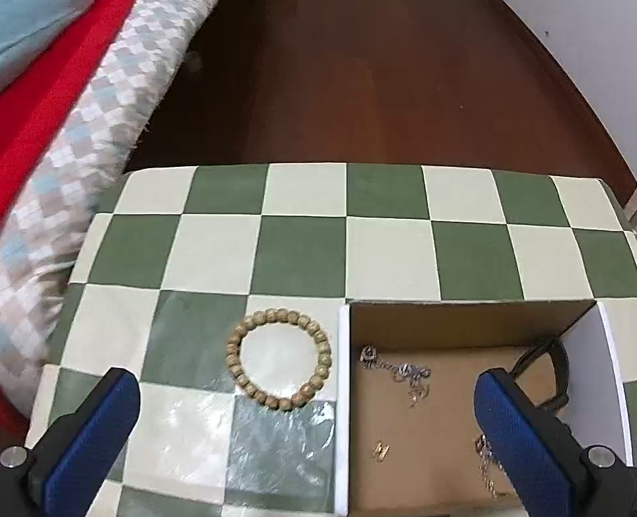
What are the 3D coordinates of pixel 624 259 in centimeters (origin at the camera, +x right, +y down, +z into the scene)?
(30.9, 0.2, 32.4)

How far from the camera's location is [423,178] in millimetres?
378

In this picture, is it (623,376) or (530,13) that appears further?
(530,13)

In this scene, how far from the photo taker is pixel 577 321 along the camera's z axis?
245mm

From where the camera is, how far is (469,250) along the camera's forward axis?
1.090ft

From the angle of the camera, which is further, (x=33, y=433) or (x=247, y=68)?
(x=247, y=68)

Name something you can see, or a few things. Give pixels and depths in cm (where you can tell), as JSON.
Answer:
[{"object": "wooden bead bracelet", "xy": [280, 360]}, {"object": "checkered table", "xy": [302, 226], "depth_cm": 34.8}, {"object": "open cardboard box", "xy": [467, 326], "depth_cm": 25.2}]

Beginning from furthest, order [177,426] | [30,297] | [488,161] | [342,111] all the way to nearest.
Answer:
[342,111]
[488,161]
[30,297]
[177,426]

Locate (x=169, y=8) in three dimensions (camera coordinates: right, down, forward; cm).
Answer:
(-28.8, -49.1, 64.5)

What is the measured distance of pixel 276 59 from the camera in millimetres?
1308

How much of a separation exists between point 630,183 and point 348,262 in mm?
1085

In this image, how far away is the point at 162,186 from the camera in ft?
1.247

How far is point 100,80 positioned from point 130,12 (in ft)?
0.764

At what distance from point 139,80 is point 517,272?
55.0 cm

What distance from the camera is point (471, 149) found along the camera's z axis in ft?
3.423

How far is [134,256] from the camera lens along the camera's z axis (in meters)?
0.334

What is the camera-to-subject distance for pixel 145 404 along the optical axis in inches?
10.35

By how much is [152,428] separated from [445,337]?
21.6 centimetres
